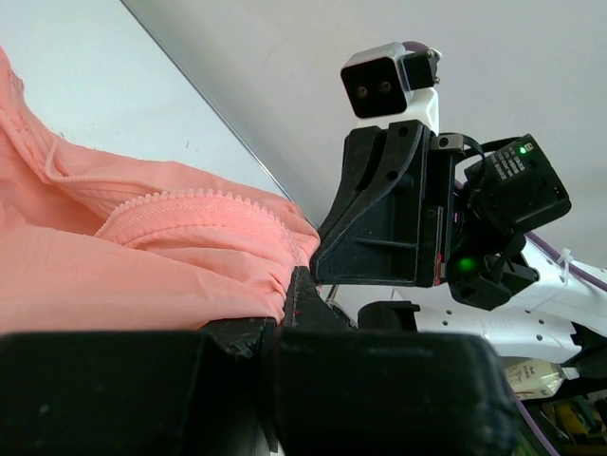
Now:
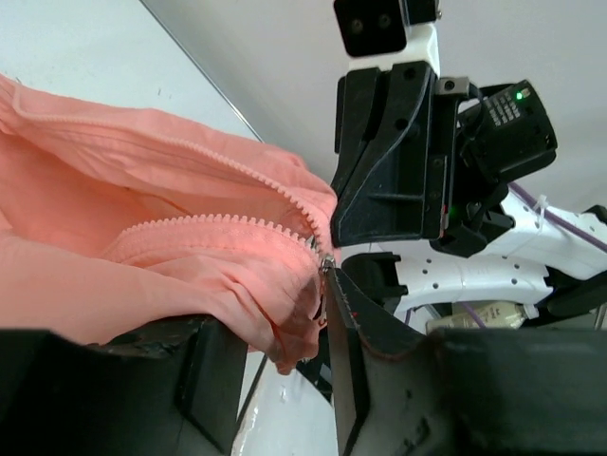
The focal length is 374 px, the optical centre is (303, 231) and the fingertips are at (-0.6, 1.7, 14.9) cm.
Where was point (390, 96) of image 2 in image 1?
[385, 151]
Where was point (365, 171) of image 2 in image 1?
[351, 217]
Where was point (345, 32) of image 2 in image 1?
[352, 97]
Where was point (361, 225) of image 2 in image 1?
[345, 267]
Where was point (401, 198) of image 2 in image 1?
[392, 244]
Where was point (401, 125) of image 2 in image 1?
[392, 177]
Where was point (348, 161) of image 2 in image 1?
[339, 208]
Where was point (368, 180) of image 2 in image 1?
[353, 225]
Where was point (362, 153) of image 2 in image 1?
[353, 201]
